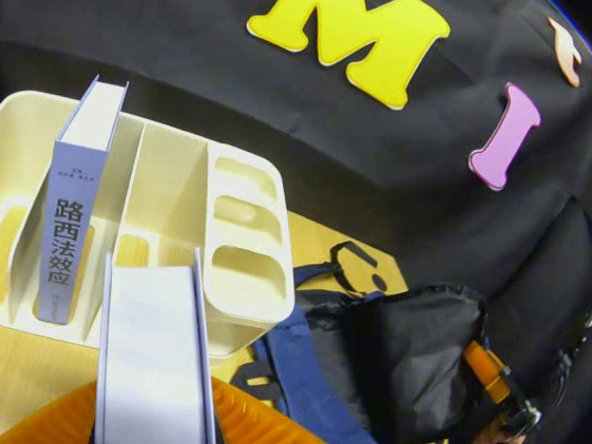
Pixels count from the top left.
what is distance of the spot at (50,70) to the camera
424 millimeters
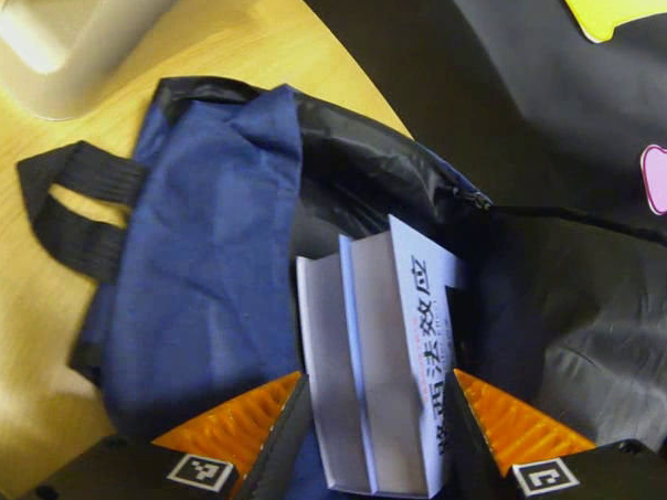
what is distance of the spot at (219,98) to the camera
175 millimeters
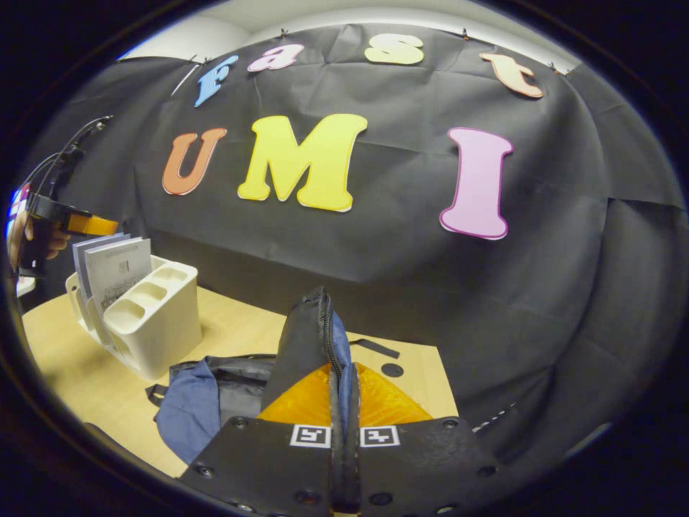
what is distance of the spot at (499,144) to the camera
415 millimeters
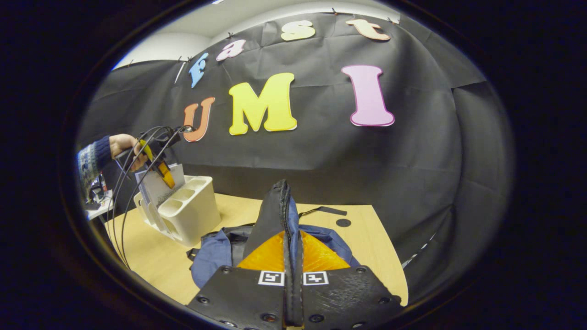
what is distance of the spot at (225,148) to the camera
717 millimeters
